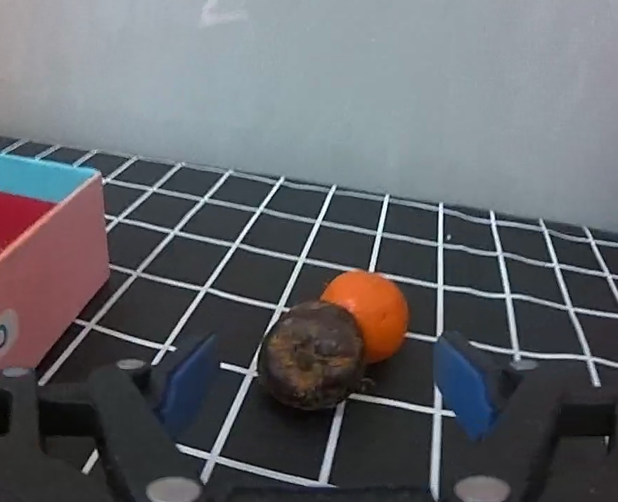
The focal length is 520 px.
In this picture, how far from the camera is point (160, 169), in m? 0.376
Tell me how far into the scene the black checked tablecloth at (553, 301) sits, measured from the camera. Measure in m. 0.270
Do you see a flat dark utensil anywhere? No
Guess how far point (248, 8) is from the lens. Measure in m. 0.362
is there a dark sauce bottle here No
